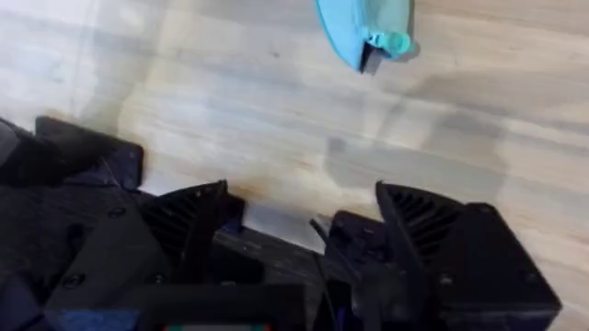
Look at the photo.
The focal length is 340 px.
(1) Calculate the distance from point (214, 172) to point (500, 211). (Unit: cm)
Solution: 35.5 centimetres
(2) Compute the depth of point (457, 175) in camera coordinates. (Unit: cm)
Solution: 37.5 centimetres
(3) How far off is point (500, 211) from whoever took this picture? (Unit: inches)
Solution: 14.6 inches
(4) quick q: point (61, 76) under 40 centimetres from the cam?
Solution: no
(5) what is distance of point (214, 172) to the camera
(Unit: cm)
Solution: 46.9 centimetres
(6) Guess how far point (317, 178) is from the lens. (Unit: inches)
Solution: 16.8 inches
